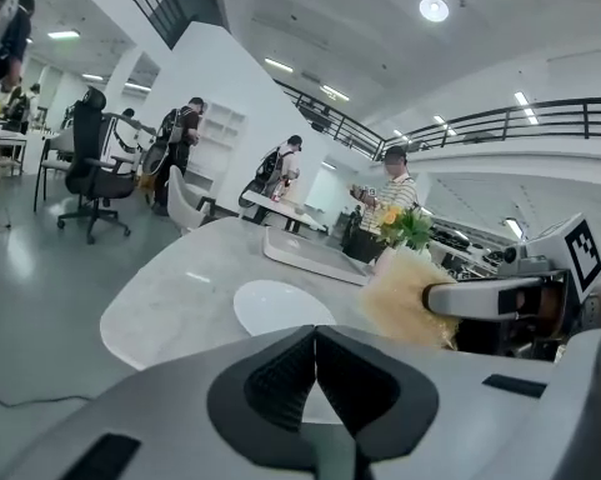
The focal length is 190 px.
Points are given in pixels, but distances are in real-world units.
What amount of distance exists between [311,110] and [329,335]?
6.094 meters

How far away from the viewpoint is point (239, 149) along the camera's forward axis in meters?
3.242

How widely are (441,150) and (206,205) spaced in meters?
3.731

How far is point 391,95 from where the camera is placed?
490.2 cm

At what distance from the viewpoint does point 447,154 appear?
2.504m

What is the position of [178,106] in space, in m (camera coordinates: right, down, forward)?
(-2.341, -2.468, 2.780)

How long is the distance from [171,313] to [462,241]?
10.761 ft

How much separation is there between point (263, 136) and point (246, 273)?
3.618 metres

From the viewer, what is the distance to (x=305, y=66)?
5500 mm

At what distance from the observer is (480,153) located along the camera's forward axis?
190.4cm

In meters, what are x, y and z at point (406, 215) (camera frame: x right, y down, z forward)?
(0.380, -0.087, 0.614)

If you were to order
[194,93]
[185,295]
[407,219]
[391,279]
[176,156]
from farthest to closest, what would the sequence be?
[194,93] > [176,156] > [407,219] > [185,295] > [391,279]

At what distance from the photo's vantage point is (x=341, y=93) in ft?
19.998

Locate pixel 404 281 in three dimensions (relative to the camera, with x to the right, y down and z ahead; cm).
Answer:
(8.9, 3.7, 14.7)

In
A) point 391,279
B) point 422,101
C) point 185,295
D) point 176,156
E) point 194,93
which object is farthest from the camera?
point 422,101

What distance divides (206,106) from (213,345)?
13.369 feet

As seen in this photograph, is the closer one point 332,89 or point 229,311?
point 229,311

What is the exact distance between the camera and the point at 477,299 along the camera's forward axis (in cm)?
10.8

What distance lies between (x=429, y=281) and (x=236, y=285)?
26.4 cm

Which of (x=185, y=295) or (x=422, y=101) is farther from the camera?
(x=422, y=101)

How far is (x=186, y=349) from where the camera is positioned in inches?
6.05

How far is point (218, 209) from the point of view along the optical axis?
3465 millimetres

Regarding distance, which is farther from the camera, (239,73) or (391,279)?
(239,73)
